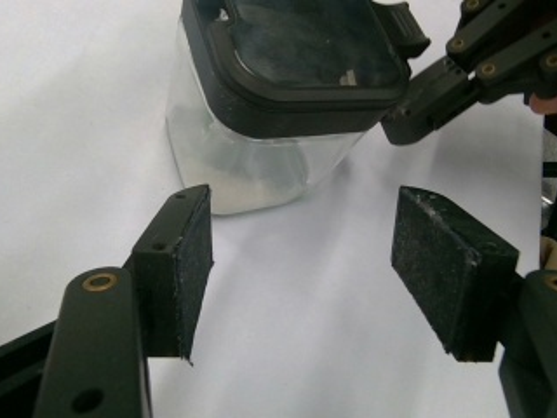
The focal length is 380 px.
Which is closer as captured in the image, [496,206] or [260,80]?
[260,80]

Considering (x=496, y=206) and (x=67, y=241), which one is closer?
(x=67, y=241)

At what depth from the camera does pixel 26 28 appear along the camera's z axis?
19.5cm

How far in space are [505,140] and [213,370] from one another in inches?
10.64

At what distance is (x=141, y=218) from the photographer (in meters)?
0.17

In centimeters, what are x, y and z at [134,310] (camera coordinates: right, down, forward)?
(-2.4, 1.7, 6.1)

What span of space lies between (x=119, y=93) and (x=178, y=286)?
0.16 m

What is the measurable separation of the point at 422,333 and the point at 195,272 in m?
0.15

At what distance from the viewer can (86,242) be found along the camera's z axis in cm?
15.9

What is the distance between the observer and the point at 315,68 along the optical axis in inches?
4.88

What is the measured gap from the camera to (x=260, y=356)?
164 mm

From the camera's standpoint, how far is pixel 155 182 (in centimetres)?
18.2

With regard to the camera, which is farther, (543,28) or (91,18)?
(91,18)

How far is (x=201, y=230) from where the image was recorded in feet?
0.30

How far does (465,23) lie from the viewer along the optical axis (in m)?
0.18

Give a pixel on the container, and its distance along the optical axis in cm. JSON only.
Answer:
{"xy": [272, 114], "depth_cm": 11.7}

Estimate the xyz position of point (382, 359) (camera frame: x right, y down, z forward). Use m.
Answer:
(0.050, 0.073, 0.184)

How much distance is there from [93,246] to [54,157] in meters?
0.05
